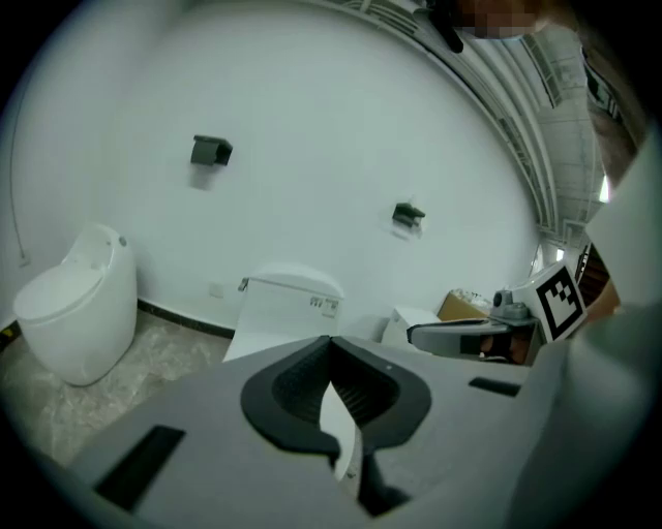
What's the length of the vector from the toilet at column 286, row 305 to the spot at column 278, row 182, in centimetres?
It comes to 59.6 cm.

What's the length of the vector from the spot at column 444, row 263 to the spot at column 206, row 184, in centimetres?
It comes to 172.5 cm.

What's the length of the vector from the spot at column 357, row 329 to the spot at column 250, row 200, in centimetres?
It comes to 107.7 cm.

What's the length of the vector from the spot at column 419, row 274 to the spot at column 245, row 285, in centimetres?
It comes to 113.9 cm.

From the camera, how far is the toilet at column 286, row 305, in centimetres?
It's 55.1 cm away.

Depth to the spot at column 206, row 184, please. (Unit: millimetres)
The spot at column 206, row 184 sits about 633 mm away.

